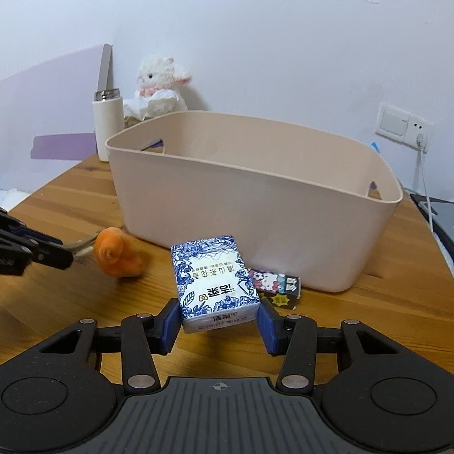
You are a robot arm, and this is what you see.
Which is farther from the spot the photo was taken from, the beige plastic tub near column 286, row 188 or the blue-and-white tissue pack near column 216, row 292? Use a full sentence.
Ranking the beige plastic tub near column 286, row 188 and the blue-and-white tissue pack near column 216, row 292 by depth, the farther comes out as the beige plastic tub.
